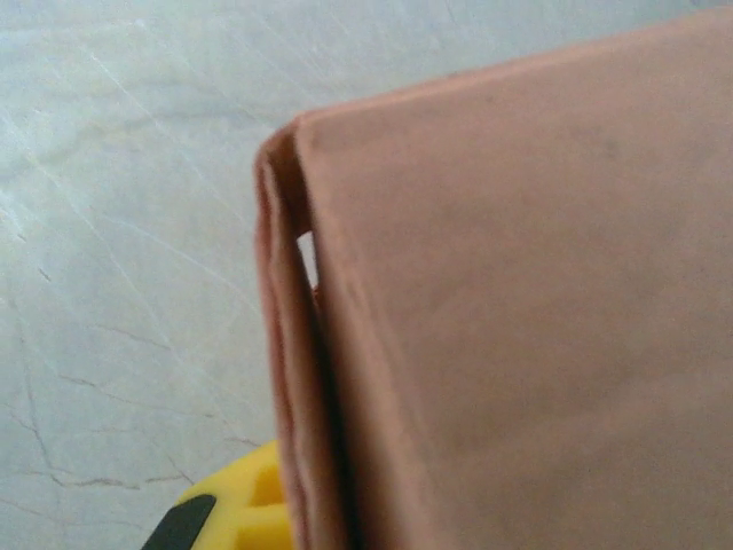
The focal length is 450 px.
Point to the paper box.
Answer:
(515, 321)

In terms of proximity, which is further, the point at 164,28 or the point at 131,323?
the point at 164,28

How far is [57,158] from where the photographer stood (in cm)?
15.1

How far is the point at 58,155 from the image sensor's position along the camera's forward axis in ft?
0.497

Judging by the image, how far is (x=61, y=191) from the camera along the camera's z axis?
0.148m

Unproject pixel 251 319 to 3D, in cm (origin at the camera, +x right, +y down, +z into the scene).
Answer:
(-3.4, 1.3, 13.9)

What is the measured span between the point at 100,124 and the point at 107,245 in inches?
1.81

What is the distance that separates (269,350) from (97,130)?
0.323ft

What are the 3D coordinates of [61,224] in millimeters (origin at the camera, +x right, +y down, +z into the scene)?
(-97, -17, 145)

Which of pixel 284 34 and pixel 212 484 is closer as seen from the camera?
pixel 212 484

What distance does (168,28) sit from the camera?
16.8 centimetres

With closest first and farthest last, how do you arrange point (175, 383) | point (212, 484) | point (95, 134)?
point (212, 484)
point (175, 383)
point (95, 134)

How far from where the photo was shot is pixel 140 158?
0.500 feet

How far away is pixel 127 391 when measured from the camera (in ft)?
0.431

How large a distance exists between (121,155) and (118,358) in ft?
0.226

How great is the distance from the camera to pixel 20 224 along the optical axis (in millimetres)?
144

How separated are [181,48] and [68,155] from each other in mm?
56

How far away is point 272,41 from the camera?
16.8 cm
